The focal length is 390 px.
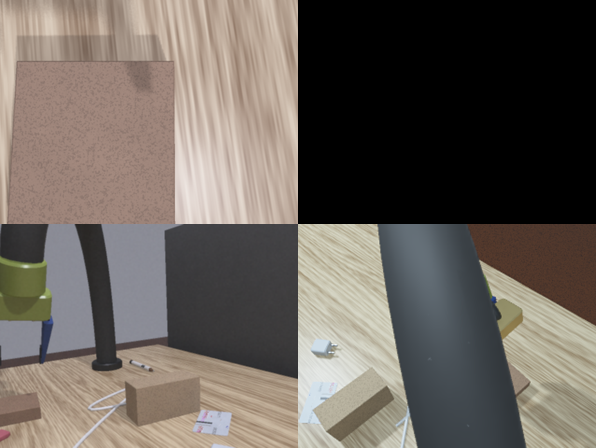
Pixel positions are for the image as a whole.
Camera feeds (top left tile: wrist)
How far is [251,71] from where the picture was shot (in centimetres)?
21.2

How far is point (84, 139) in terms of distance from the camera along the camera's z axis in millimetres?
181

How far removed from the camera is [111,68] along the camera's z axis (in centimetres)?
18.6

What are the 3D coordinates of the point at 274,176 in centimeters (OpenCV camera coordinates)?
(6.2, 3.2, 20.5)

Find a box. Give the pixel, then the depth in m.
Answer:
(93, 157), 0.181 m

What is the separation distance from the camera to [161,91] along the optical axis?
185mm

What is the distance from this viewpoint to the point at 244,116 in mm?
209

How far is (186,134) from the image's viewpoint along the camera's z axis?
8.13 inches

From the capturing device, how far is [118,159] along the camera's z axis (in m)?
0.181

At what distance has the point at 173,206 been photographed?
7.06 inches
